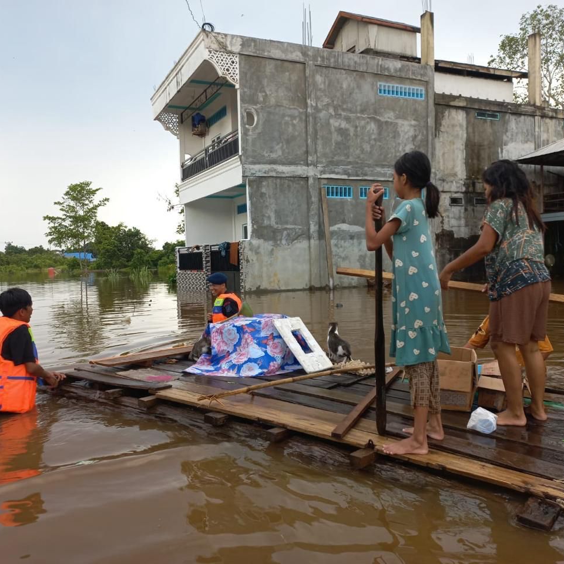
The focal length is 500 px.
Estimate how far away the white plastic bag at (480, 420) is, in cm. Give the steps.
Endpoints: (469, 418), (496, 426)
Real size ~ 19.1 cm
Size in the image = sqrt((496 - 469)**2 + (426 - 418)**2) = 28 px
Distance = focal length * real size / size in the image = 500 * 19.1 / 28 = 341.1 cm
